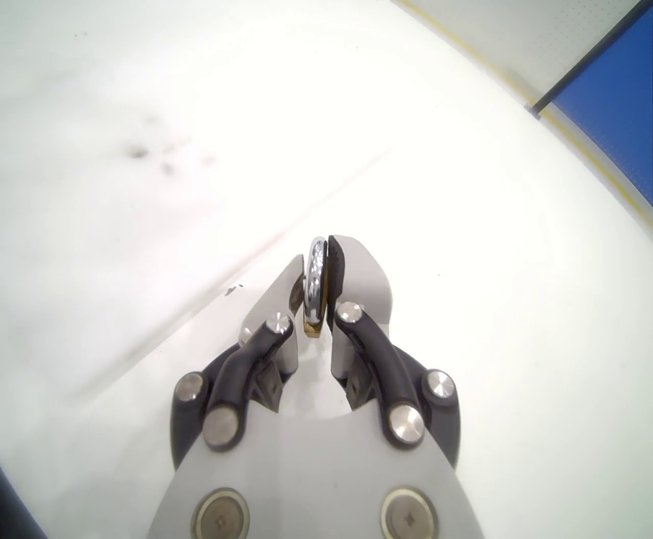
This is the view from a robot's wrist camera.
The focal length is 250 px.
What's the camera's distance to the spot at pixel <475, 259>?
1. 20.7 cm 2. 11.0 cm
1.
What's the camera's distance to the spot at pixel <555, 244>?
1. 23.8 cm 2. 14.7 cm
1.
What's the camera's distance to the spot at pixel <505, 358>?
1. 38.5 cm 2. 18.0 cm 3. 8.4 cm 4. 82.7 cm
2.
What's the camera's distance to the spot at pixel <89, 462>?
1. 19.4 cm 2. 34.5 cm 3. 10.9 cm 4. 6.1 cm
3.
